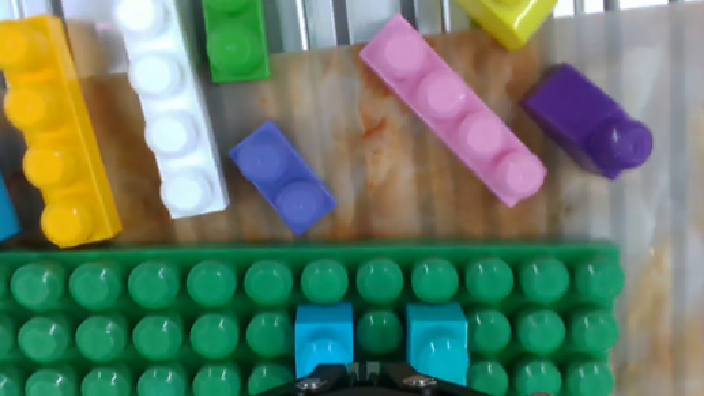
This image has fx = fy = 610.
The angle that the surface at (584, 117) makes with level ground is 30 deg.
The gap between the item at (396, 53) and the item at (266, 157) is 0.061 metres.
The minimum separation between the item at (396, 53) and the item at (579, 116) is 0.015 metres.
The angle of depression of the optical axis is 81 deg.
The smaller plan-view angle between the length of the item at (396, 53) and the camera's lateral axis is 44 deg.
